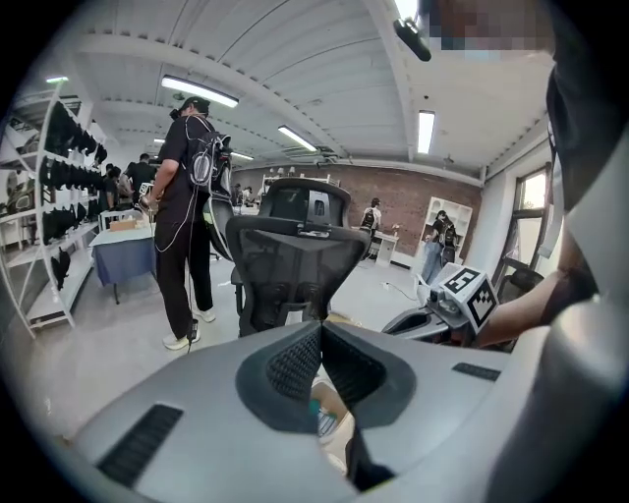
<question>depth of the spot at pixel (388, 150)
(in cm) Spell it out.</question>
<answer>three hundred four centimetres</answer>
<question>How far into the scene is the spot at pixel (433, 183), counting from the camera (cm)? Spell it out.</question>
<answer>two hundred eighty-six centimetres</answer>
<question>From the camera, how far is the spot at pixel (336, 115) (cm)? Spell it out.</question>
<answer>two hundred twenty-two centimetres</answer>
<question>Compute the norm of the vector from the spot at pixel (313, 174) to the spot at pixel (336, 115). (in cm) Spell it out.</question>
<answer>two hundred thirty-one centimetres</answer>
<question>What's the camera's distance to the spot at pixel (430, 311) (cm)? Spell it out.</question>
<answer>twenty-one centimetres</answer>
